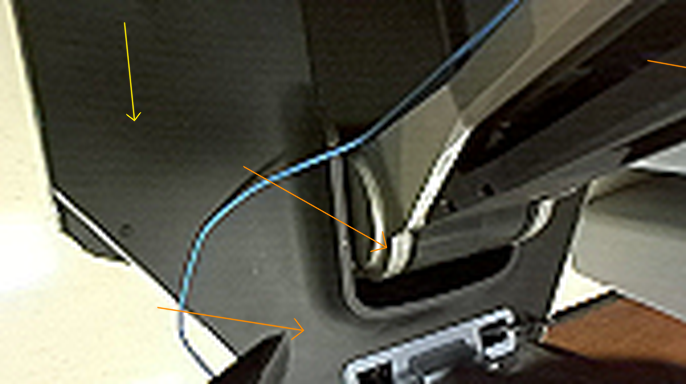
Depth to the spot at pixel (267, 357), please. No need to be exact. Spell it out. four inches
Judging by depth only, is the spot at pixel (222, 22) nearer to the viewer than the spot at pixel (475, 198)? no
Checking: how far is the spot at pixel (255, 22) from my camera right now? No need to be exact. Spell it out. thirteen inches
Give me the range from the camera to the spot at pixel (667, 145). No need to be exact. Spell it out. seven inches
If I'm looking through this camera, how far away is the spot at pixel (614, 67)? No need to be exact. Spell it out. six inches
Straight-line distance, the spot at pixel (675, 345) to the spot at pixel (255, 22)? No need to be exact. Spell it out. sixty-four inches
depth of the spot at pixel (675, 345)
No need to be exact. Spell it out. forty-eight inches
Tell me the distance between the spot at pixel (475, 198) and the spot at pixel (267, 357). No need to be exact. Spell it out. seven inches
